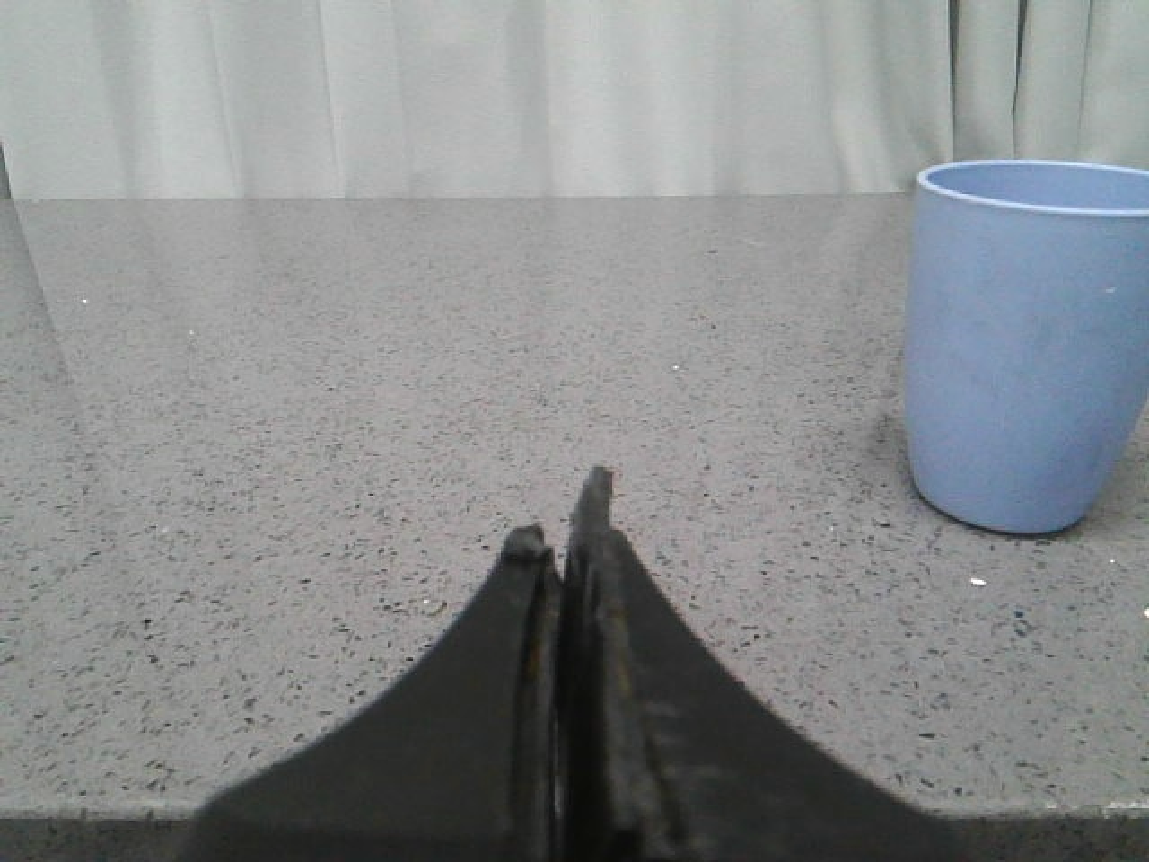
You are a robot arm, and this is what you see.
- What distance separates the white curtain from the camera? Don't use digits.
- twenty-nine inches
